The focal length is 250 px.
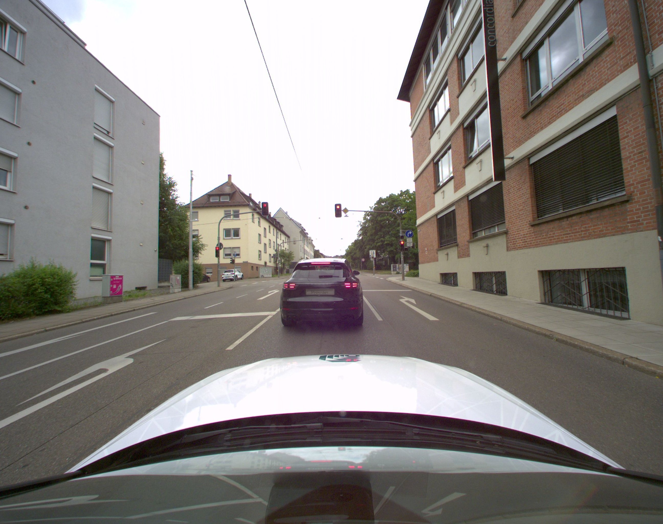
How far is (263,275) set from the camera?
38422 millimetres

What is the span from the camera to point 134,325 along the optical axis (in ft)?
23.3

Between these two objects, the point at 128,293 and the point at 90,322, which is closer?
the point at 90,322

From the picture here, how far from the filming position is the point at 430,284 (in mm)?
14870

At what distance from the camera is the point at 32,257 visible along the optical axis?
34.8ft

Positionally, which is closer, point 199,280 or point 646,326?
point 646,326

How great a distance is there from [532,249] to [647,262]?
3.05 meters

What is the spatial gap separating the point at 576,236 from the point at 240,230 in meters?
37.7

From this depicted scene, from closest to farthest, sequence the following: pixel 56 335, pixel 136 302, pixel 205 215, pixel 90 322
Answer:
pixel 56 335, pixel 90 322, pixel 136 302, pixel 205 215

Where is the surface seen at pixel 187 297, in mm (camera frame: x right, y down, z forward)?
(-8132, 1973, 13552)

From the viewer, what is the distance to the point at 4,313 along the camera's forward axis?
773 cm

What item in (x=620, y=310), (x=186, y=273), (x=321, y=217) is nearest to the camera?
(x=620, y=310)

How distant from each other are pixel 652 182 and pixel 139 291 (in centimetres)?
2189

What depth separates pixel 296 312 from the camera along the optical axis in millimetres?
5396

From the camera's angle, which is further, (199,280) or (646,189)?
(199,280)

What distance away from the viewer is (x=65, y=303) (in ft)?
30.9

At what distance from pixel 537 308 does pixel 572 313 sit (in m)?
0.79

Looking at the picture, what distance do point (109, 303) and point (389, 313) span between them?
12.3 metres

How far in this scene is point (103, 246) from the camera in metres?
14.1

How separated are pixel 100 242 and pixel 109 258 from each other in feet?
3.19

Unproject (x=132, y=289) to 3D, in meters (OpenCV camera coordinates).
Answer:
(-12.80, 1.77, 15.57)

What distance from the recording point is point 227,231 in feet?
135

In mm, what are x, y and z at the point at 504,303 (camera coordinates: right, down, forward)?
(5421, 1358, 8011)
